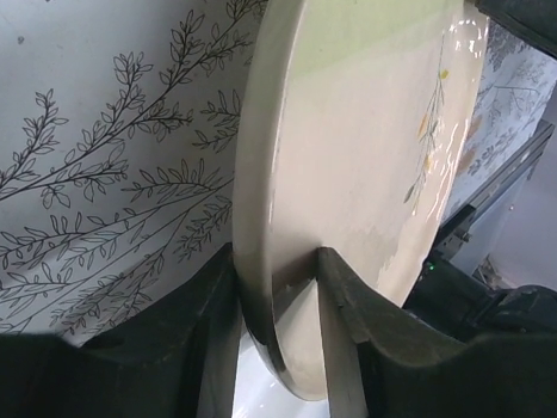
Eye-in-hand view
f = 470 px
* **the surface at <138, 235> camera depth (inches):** 6.4
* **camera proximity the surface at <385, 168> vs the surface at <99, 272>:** surface at <99, 272>
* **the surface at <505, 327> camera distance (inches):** 15.1
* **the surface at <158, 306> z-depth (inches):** 3.7
